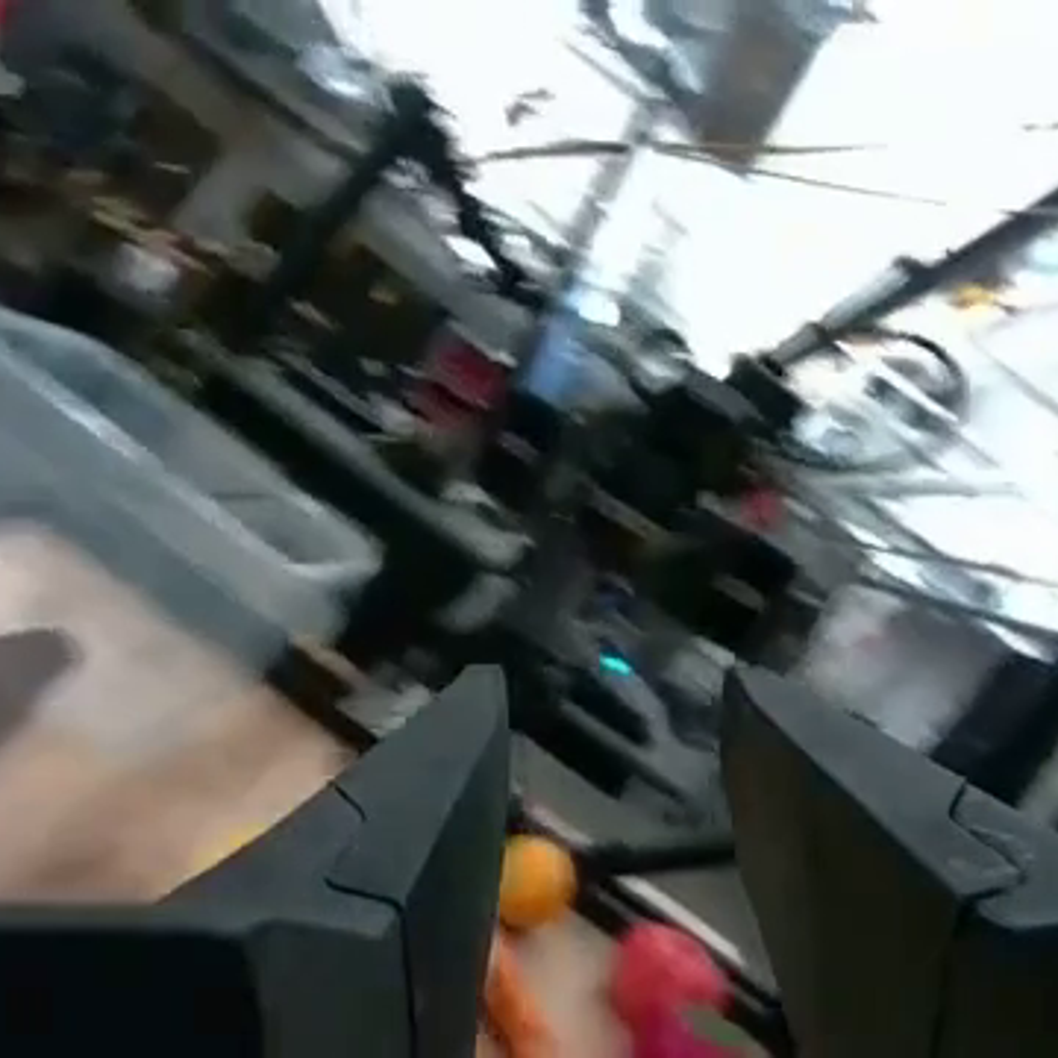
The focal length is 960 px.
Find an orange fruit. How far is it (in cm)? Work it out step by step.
Pixel: (539, 865)
Edges: (537, 839), (537, 927)
Size in pixels = 927 - 839 = 88 px
Actual size ≈ 5.8 cm
Distance = focal length · actual size / size in pixels = 960 · 5.8 / 88 = 63.3 cm
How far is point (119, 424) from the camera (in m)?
0.639
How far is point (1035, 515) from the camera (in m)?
4.225
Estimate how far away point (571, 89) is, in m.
4.279
